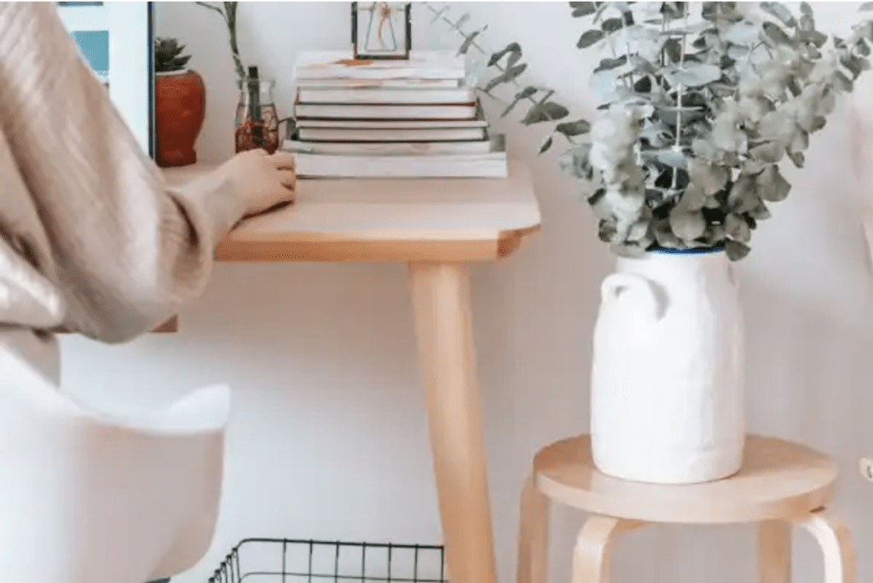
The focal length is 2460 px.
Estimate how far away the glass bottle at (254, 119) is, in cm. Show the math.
Opposite edges: (257, 78), (257, 148)
Actual size ≈ 9.6 cm
Size in pixels = 148 - 78 = 70 px
Distance from the camera = focal length · actual size / size in pixels = 2460 · 9.6 / 70 = 337.4 cm
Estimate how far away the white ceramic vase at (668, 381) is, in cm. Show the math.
Opposite edges: (668, 252), (667, 483)
Actual size ≈ 28.3 cm
Size in pixels = √((668 - 667)² + (483 - 252)²) = 231 px
Distance from the camera = focal length · actual size / size in pixels = 2460 · 28.3 / 231 = 301.4 cm
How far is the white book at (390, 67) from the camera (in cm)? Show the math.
Opposite edges: (294, 64), (465, 64)
Actual size ≈ 23.0 cm
Size in pixels = 465 - 294 = 171 px
Distance from the camera = focal length · actual size / size in pixels = 2460 · 23.0 / 171 = 330.9 cm
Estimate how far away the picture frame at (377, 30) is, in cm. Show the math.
Opposite edges: (351, 30), (411, 30)
Actual size ≈ 8.5 cm
Size in pixels = 411 - 351 = 60 px
Distance from the camera = focal length · actual size / size in pixels = 2460 · 8.5 / 60 = 348.5 cm
